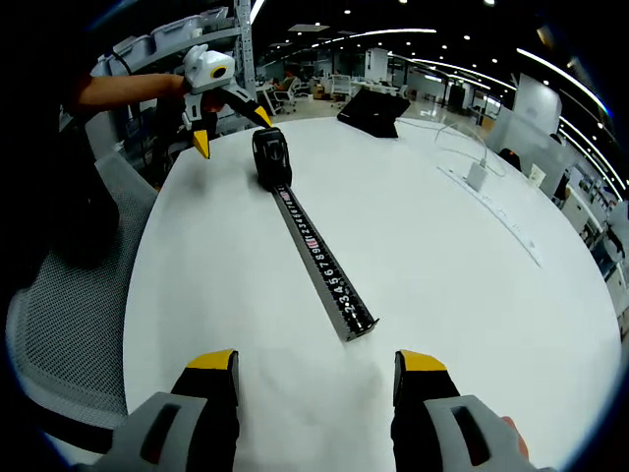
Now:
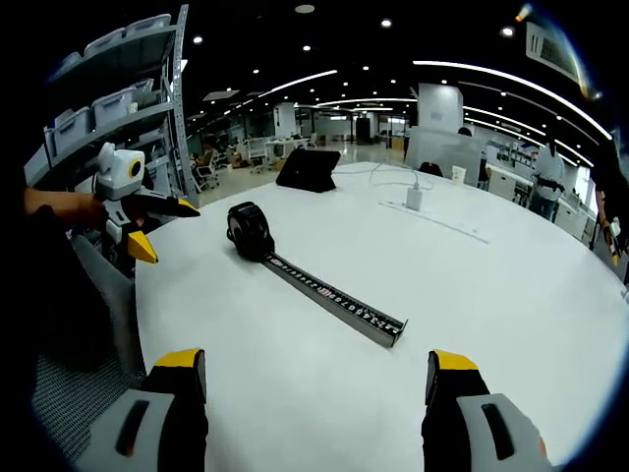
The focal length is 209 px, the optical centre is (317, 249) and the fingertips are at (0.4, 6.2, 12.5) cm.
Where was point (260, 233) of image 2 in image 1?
[277, 161]
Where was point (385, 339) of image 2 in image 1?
[343, 329]
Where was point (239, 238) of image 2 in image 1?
[257, 162]
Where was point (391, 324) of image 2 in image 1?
[359, 314]
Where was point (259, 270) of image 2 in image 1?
[267, 200]
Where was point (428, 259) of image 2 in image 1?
[460, 250]
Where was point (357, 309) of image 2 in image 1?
[333, 276]
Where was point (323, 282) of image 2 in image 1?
[317, 231]
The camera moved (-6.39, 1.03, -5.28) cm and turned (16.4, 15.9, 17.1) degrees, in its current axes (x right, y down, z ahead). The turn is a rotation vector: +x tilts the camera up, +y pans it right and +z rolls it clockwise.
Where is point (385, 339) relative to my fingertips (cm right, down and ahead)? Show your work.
Match in image 1: (343, 329)
Lens distortion: too large to triangulate
Depth ≈ 18.9 cm
Right of the camera ≈ 6.9 cm
Down from the camera ≈ 9.1 cm
Offset = (right, down, depth) - fingertips = (6.9, 9.1, 18.9) - (0.4, 6.2, 12.5) = (6.5, 2.9, 6.4) cm
Would the fingertips close on that exact spot? no
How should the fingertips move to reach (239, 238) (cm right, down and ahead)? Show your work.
Match in image 1: (257, 162)
Lens distortion: small
With the camera's turn undone = (257, 162) rotated by (-16.4, -15.9, -17.1) degrees = (177, 250)
Disparity in x = 177 - 239 = -62 px
Pixels from centre = 177 - 317 = -140 px
Depth = (focal length × move right - pixels from centre × move ahead) / disparity = (209 × (-6.39) - (-140) × (-5.28)) / (-62) = (-1335.51 - 739.2) / (-62) = -2074.71 / (-62) = 33.5 cm
Right of the camera ≈ -13.1 cm
Down from the camera ≈ -1.9 cm
Offset = (right, down, depth) - fingertips = (-13.1, -1.9, 33.5) - (0.4, 6.2, 12.5) = (-13.5, -8.1, 21.0) cm
Would the fingertips close on that exact spot? no
